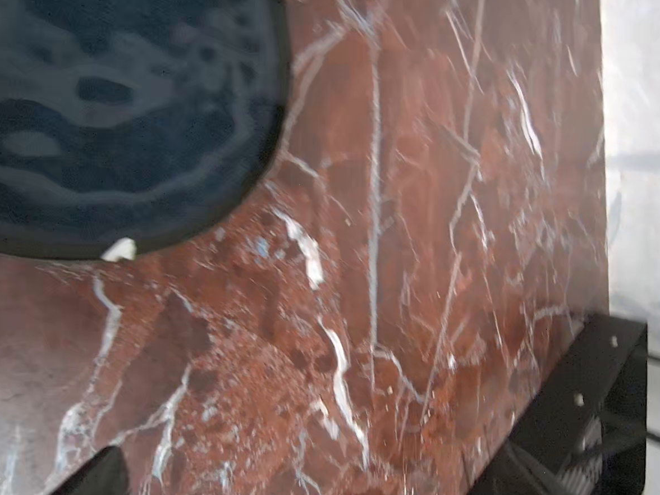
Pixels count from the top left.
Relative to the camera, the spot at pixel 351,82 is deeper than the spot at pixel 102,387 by 2.7 in.
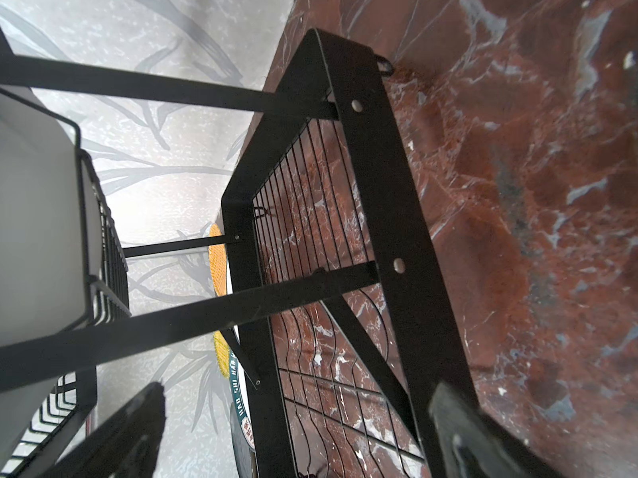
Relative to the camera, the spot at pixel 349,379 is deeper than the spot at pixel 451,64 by 4.4 in.
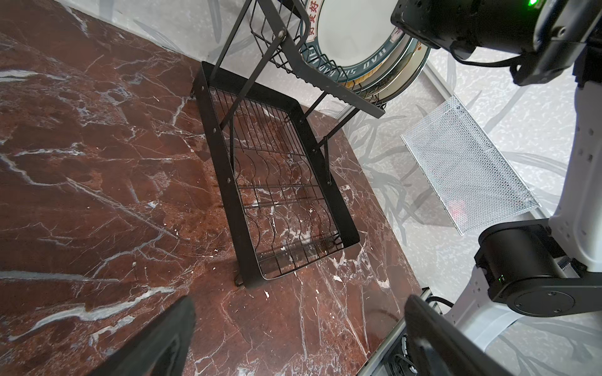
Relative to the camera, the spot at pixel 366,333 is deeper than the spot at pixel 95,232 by 8.1 in.
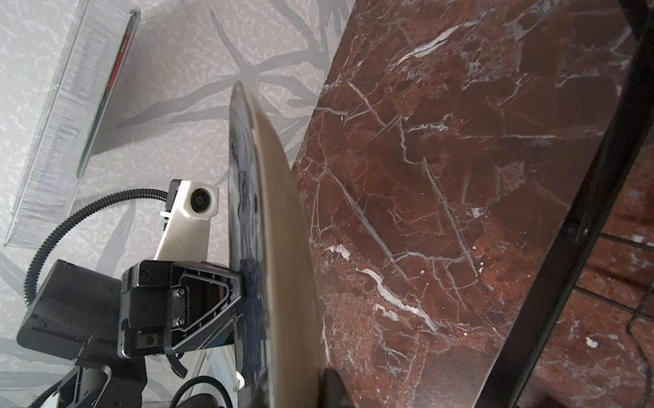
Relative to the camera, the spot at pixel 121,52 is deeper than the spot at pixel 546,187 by 4.5 in.
